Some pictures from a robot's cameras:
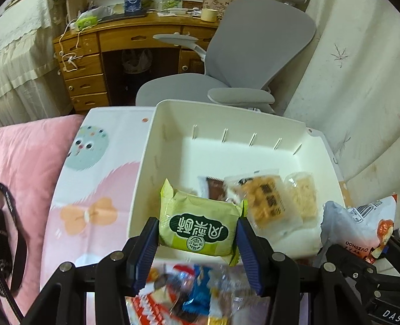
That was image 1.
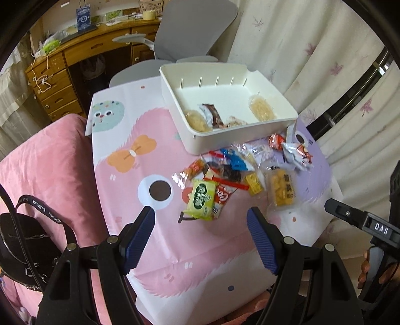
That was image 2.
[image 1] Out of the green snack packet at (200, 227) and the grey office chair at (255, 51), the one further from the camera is the grey office chair.
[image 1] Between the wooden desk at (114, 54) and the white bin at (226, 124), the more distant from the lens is the wooden desk.
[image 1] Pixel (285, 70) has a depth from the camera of 55.6 centimeters.
